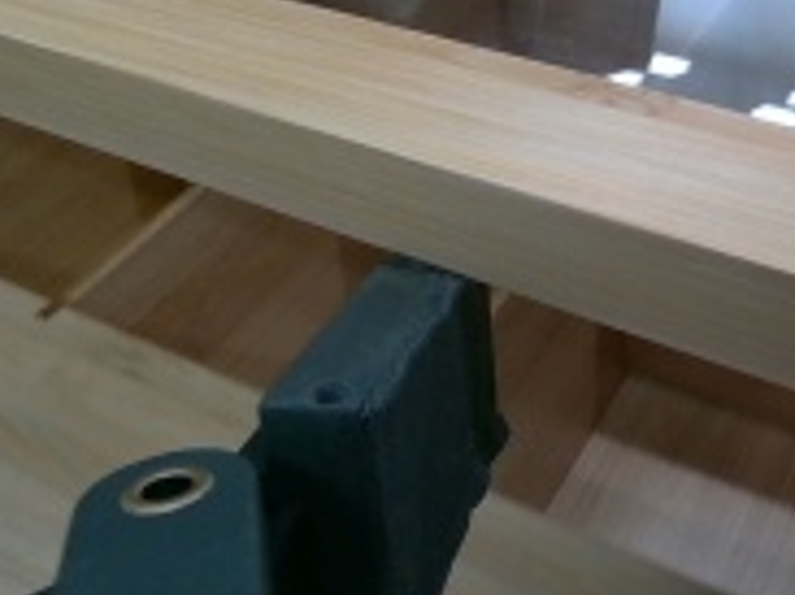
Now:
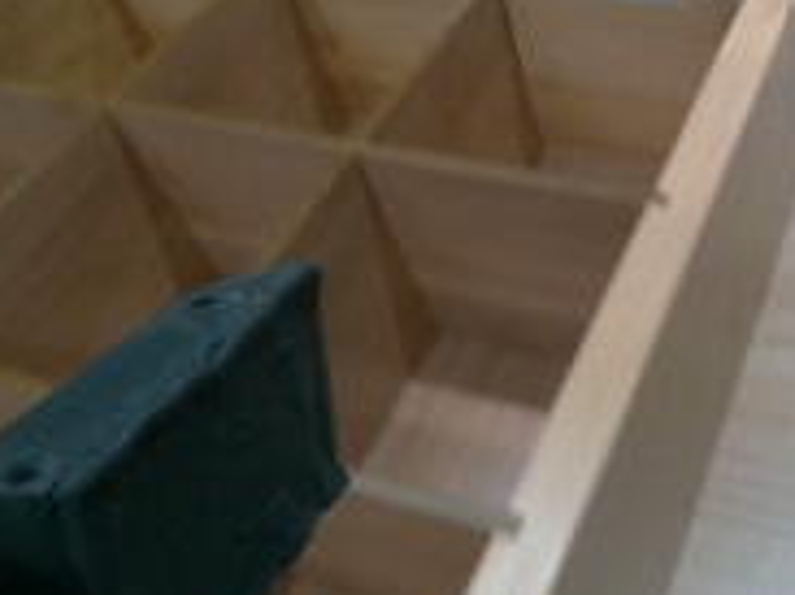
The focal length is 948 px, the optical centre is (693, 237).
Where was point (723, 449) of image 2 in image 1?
out of view
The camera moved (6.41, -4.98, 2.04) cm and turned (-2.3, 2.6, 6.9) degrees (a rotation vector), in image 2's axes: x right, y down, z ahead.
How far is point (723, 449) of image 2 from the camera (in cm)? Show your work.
Same point in image 1: out of view, so can't triangulate
Depth ~ 23.2 cm
